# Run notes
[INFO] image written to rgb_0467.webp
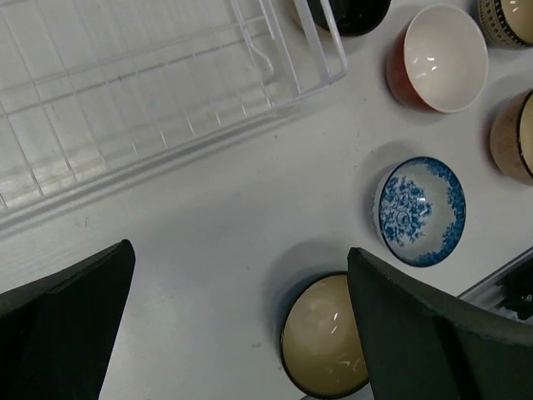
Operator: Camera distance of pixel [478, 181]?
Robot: Roughly 510 millimetres.
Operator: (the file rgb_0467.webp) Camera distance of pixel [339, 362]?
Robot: Roughly 389 millimetres.
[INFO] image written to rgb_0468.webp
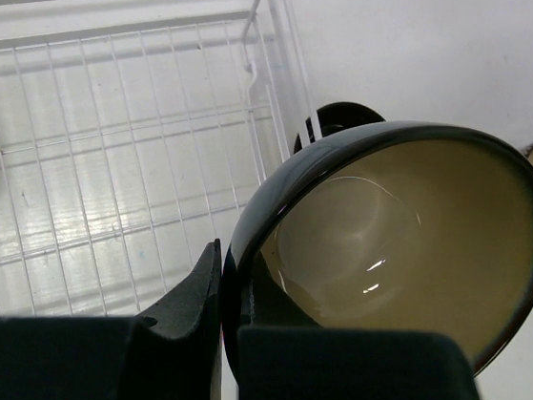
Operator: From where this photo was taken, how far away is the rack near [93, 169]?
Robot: Roughly 357 millimetres.
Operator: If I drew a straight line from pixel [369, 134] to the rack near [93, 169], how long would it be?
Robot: Roughly 313 millimetres.
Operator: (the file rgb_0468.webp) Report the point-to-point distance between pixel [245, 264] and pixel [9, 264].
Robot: Roughly 322 millimetres.
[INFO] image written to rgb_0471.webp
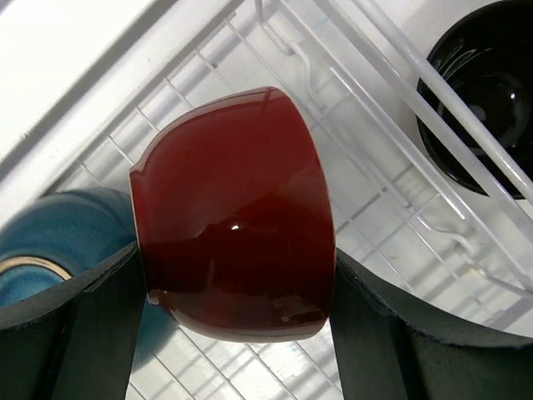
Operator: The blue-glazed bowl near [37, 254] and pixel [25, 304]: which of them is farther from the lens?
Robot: The blue-glazed bowl near [37, 254].
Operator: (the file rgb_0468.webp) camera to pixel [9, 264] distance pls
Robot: Roughly 330 millimetres.
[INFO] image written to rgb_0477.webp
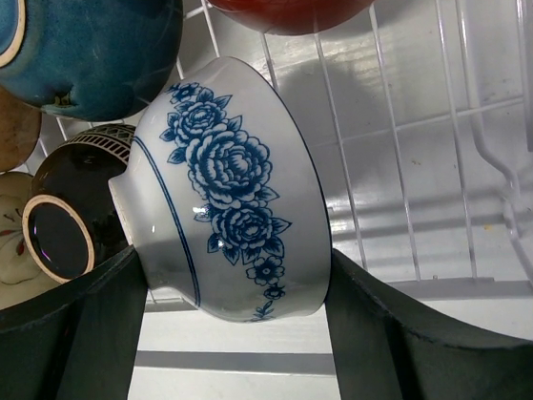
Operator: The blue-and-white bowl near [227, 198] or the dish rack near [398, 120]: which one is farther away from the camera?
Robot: The dish rack.
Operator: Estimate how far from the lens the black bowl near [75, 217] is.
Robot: Roughly 186 millimetres.
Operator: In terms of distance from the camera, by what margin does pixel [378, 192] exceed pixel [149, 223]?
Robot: Roughly 110 millimetres.
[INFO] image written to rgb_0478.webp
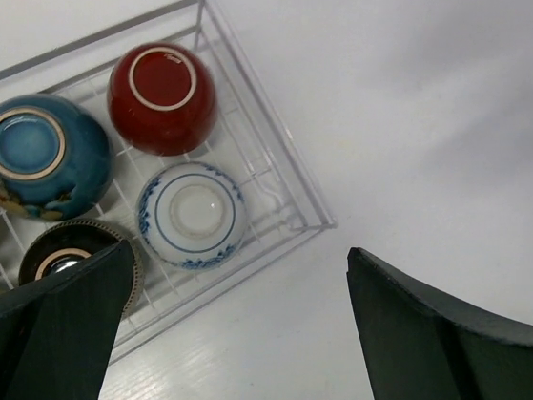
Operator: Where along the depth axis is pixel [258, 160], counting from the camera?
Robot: Roughly 468 millimetres.
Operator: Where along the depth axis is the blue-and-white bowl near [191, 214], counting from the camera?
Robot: Roughly 340 millimetres.
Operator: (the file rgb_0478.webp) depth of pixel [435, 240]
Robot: Roughly 518 millimetres.
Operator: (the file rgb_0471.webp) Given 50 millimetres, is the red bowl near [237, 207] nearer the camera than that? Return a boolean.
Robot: False
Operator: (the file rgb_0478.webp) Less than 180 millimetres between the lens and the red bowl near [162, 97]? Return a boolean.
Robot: False
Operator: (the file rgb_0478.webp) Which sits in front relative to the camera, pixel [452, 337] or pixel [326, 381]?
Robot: Pixel [452, 337].
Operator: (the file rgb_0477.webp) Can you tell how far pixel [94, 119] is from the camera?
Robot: Roughly 211 millimetres.
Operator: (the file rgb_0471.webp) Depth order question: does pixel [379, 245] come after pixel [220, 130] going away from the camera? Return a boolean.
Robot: True
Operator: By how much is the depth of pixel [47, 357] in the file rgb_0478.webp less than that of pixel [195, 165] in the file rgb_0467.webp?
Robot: 285 millimetres.
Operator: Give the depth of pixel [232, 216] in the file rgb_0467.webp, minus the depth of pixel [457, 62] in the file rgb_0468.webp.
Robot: -91 millimetres.
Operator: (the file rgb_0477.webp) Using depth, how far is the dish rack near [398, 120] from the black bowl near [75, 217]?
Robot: Roughly 185 millimetres.
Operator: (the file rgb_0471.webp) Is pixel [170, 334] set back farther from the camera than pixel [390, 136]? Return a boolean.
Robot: False
